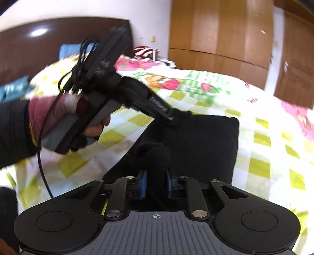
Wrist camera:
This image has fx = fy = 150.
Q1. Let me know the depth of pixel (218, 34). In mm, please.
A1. From the lens, pixel (218, 34) is about 1602mm away.

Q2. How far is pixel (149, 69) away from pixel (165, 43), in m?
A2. Between pixel (149, 69) and pixel (165, 43), the distance is 1.486m.

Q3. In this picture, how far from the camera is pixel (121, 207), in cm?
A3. Along the camera's viewing axis, pixel (121, 207) is 6.0cm out.

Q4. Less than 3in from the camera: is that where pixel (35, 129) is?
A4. no

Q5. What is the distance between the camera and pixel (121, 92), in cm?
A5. From the lens, pixel (121, 92) is about 17.0cm away.

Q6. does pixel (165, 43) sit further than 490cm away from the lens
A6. no

